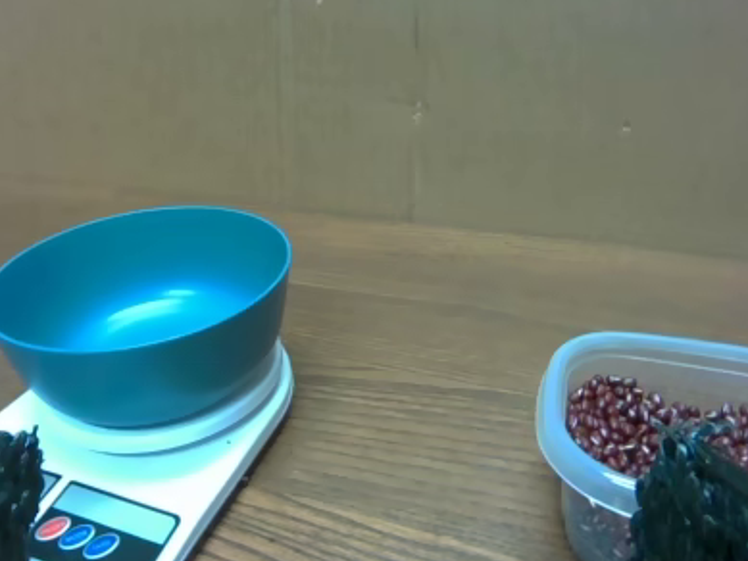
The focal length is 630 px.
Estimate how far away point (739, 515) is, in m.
0.074
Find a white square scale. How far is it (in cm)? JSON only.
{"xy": [137, 490], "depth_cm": 30.7}
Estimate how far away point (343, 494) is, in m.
0.329
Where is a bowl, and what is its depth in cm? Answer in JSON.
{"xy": [129, 310], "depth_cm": 41.9}
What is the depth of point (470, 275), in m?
0.546
